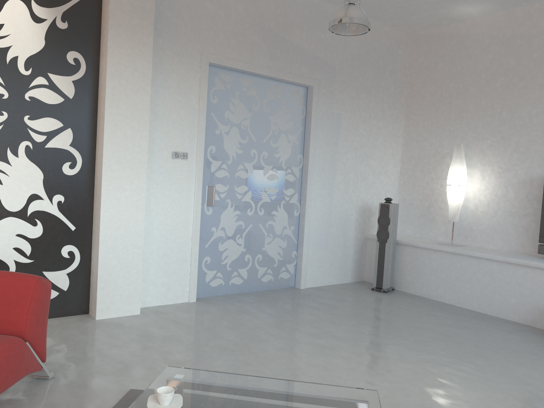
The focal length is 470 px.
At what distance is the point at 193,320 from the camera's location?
4263 millimetres

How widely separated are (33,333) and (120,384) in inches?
24.2

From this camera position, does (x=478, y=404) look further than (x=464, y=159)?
No

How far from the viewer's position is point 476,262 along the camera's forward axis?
17.2ft

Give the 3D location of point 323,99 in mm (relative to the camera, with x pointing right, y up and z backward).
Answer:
(638, 1293, -5804)

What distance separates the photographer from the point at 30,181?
12.8 feet

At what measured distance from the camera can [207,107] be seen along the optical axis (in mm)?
4947

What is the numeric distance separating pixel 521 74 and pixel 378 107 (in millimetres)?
1744

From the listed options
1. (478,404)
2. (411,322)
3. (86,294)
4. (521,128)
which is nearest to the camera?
(478,404)

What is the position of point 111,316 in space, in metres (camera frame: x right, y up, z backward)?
(-1.43, -1.00, -4.20)

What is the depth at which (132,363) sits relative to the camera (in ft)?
10.6

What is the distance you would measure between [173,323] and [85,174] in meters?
1.53

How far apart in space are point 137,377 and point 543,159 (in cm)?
478

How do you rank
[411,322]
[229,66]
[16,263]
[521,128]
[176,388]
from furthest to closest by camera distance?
[521,128]
[229,66]
[411,322]
[16,263]
[176,388]

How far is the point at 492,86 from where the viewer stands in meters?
5.74

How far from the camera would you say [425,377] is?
3.28 m

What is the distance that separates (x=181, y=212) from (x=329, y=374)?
2.27 m

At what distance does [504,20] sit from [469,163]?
1731mm

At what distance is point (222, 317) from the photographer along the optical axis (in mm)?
4412

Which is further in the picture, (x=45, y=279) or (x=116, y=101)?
(x=116, y=101)

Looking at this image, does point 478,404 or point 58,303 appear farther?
point 58,303

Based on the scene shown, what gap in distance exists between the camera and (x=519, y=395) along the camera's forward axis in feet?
10.1

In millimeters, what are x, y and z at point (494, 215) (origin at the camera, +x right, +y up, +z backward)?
(2688, -138, -5697)
